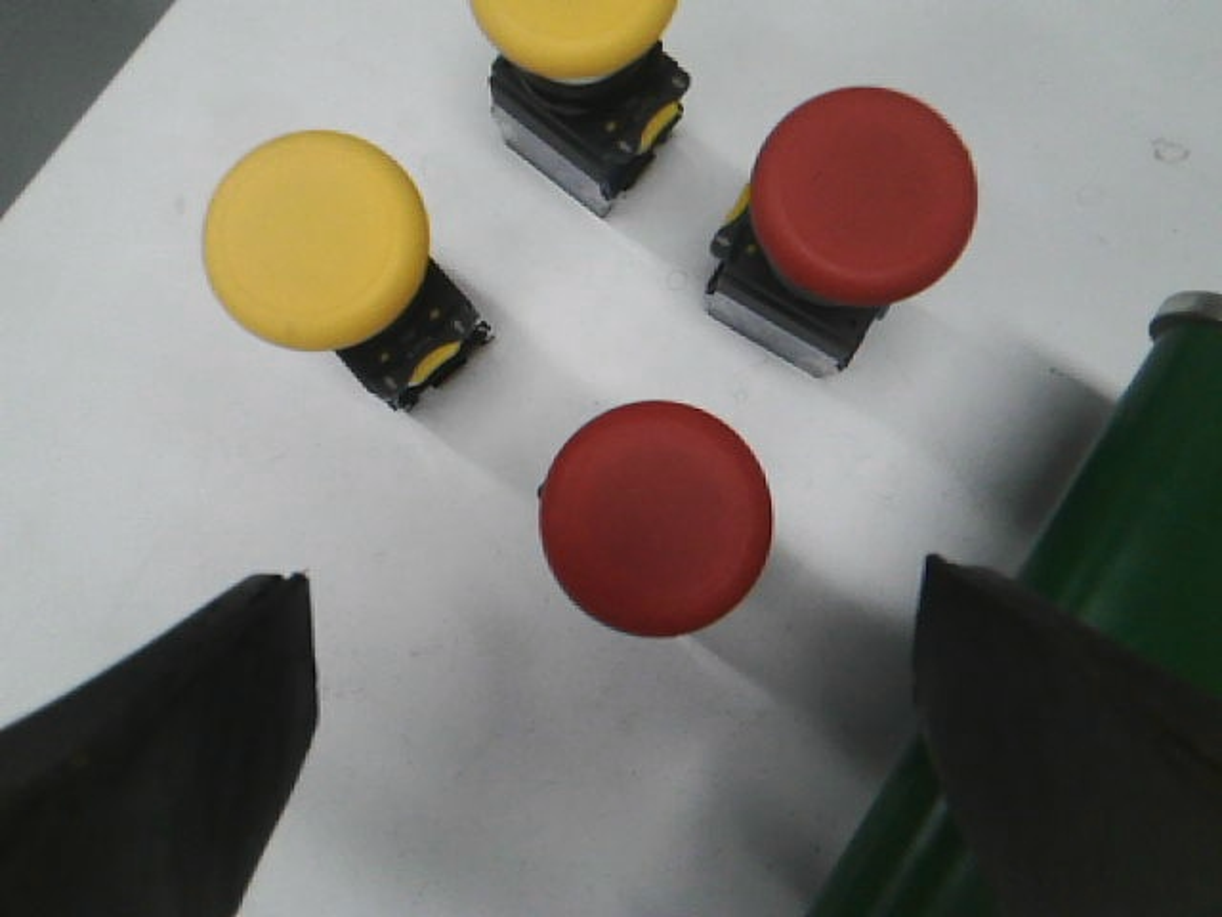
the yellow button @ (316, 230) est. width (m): 0.038
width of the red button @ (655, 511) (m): 0.038
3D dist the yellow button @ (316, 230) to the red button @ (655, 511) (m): 0.074
